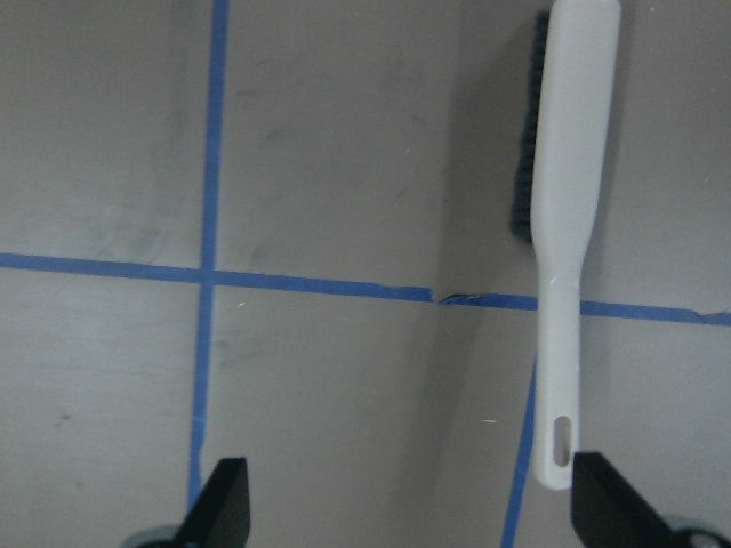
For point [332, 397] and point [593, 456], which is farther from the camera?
Point [332, 397]

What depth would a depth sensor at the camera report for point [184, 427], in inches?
Approximately 14.8 inches

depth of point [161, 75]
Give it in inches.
Approximately 13.0 inches

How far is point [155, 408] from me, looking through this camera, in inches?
Approximately 14.7 inches

